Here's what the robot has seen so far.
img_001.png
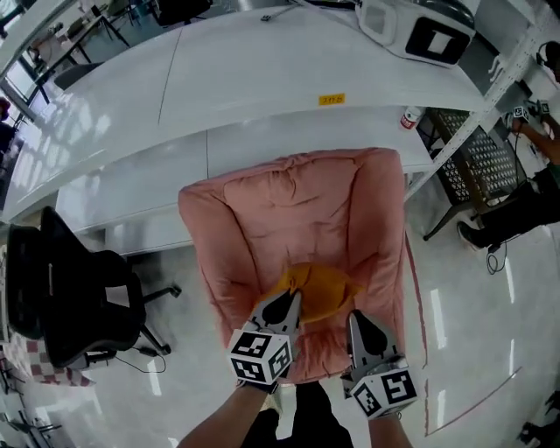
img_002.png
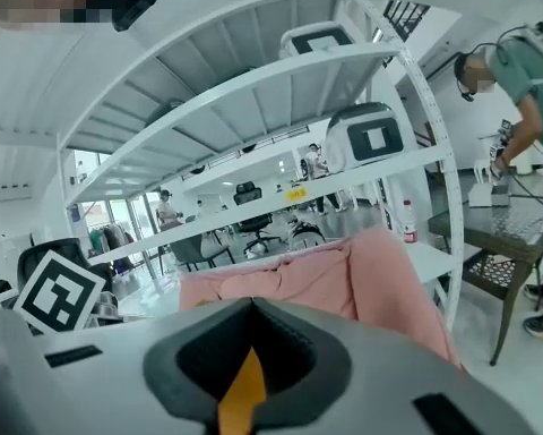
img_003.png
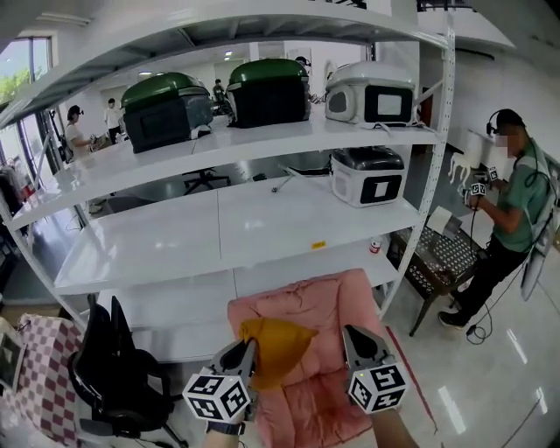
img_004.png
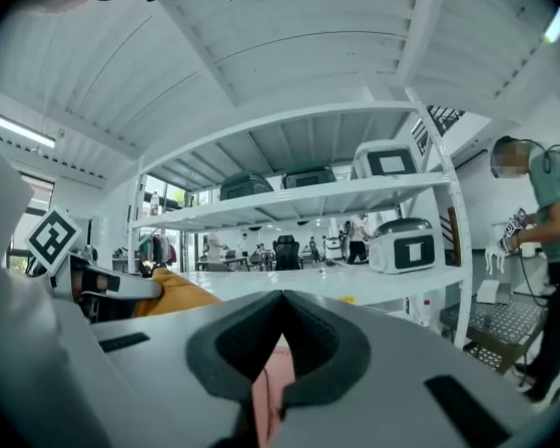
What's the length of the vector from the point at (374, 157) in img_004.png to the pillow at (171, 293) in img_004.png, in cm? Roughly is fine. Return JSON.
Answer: {"result_cm": 83}
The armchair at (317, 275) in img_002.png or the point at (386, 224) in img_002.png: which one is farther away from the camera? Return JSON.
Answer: {"result": "point at (386, 224) in img_002.png"}
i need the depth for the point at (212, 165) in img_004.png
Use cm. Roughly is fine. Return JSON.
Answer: {"result_cm": 107}
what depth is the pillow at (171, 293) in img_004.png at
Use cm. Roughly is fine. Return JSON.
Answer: {"result_cm": 18}
